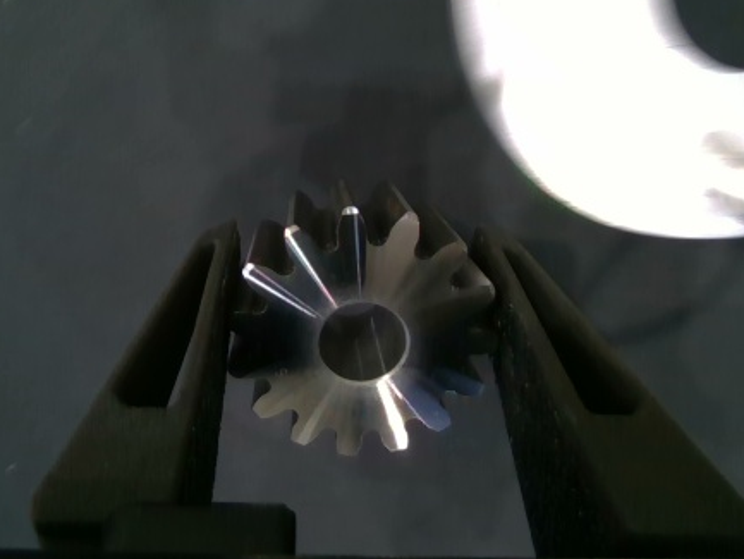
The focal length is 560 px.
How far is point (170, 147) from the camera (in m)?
0.163
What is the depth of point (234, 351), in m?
0.105
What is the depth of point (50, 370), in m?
0.192
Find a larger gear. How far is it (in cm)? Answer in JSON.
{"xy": [373, 288], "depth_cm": 10.0}
